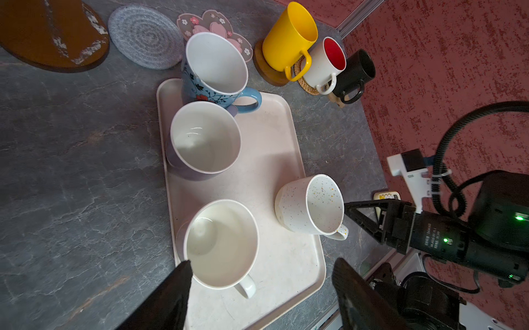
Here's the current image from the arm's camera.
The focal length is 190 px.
From the wrist cam's point of view, where is the pale spiral coaster at pixel 146,37 relative to the gripper's aim, horizontally and vertically? No need to be exact. Don't use digits.
left nineteen centimetres; up twelve centimetres
How far does the arm still need to advance before the fingertips are even with the pale spiral coaster at pixel 146,37? No need to be exact. Don't use digits.
twenty-nine centimetres
What about the plain white cup at pixel 217,239, within 9 centimetres of the jaw tips?
nope
